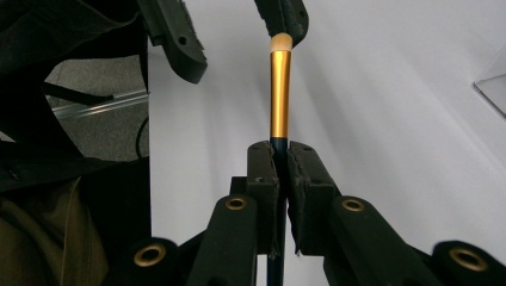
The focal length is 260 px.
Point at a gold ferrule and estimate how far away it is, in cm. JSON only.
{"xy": [279, 56], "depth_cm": 8.7}
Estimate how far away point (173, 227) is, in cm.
20.6
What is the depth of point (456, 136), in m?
0.217
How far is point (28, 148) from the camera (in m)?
0.340
